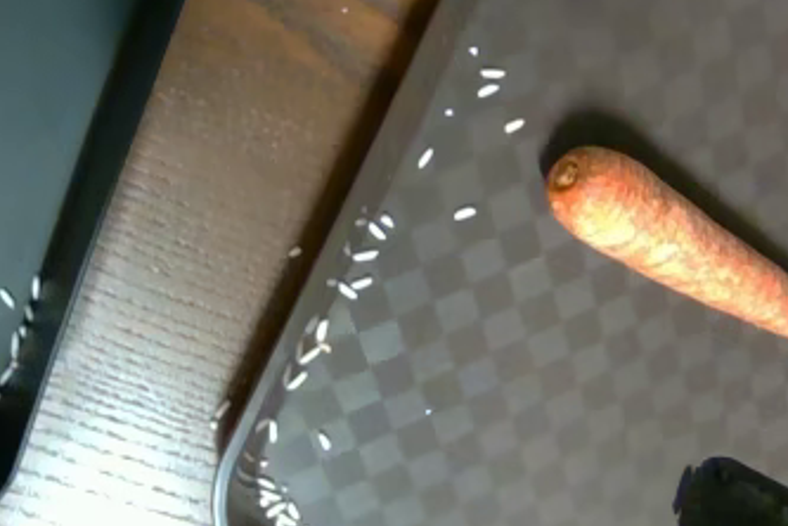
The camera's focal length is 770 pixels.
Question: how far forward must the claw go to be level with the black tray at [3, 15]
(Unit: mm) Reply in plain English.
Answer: Measured along the approach axis, the fingertips are short of the black tray at [3, 15] by 120 millimetres.

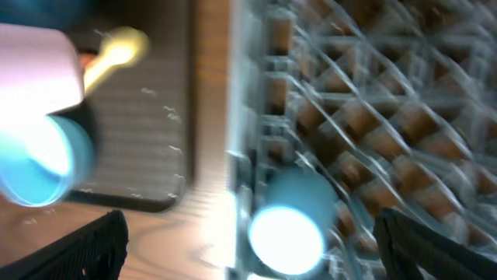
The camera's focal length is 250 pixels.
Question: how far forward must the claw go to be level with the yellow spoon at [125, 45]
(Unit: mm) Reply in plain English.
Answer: Measured along the approach axis, the fingertips are short of the yellow spoon at [125, 45] by 250 millimetres.

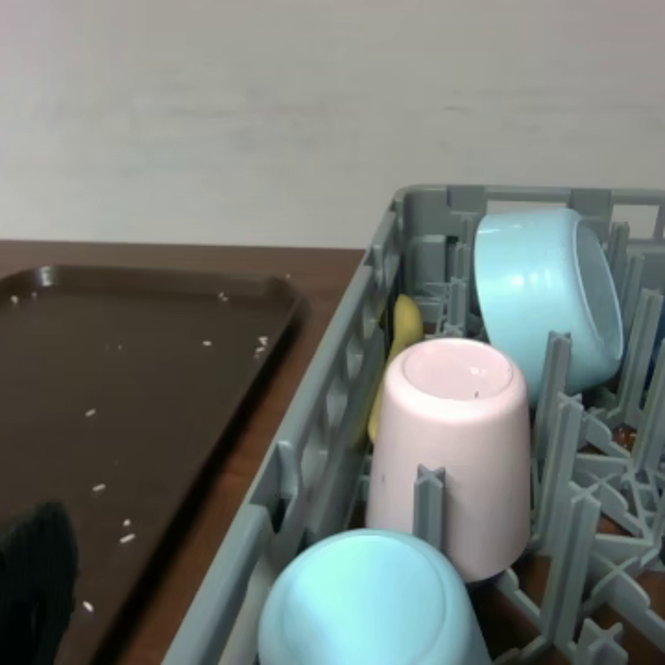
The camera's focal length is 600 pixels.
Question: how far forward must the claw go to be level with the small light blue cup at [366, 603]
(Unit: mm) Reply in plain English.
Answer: Measured along the approach axis, the fingertips are short of the small light blue cup at [366, 603] by 40 millimetres.

